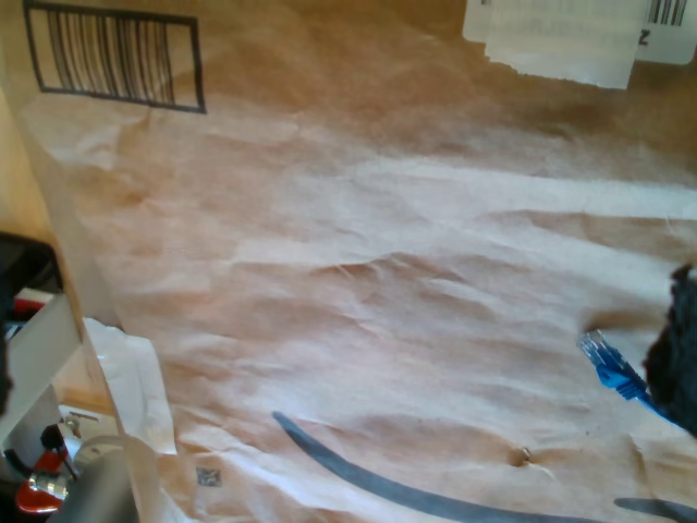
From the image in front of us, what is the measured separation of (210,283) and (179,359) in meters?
0.082

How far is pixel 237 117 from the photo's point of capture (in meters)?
0.266

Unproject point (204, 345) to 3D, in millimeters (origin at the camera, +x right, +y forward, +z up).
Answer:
(-87, 408, -49)

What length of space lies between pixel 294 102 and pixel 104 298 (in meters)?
0.211

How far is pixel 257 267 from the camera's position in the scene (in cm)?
34.7

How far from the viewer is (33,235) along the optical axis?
495mm

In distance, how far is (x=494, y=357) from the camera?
349mm

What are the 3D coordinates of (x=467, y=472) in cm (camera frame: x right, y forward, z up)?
(7.6, 41.8, -12.9)

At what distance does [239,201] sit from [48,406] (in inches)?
16.65

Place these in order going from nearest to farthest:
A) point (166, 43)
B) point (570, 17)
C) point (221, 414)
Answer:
point (570, 17)
point (166, 43)
point (221, 414)

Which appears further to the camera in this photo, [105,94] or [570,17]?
[105,94]

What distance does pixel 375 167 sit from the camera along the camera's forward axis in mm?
271

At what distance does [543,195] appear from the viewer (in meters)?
0.267

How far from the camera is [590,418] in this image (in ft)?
1.203

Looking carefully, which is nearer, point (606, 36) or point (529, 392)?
point (606, 36)

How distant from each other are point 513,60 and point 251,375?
25.9 cm

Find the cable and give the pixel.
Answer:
[623, 381]

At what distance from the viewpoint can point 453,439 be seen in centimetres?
40.2
